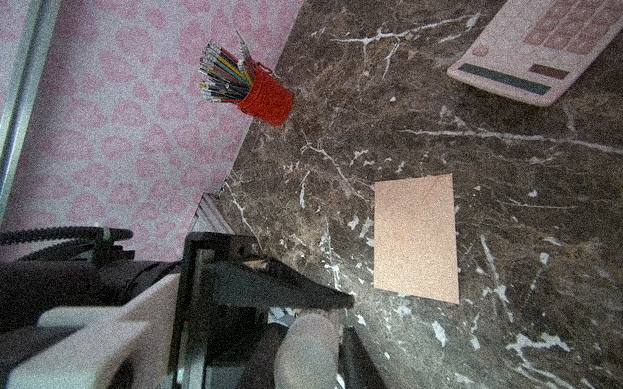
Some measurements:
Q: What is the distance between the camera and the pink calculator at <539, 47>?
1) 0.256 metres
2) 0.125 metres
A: 1) 0.256 metres
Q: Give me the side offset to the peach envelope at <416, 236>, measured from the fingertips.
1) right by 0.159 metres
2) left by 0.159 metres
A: 1) right by 0.159 metres
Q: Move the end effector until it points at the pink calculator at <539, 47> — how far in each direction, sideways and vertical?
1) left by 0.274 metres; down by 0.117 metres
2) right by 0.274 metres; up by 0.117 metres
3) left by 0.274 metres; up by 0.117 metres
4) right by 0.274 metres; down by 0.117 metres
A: 2) right by 0.274 metres; up by 0.117 metres
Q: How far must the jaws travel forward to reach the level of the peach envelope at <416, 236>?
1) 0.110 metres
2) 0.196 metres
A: 2) 0.196 metres
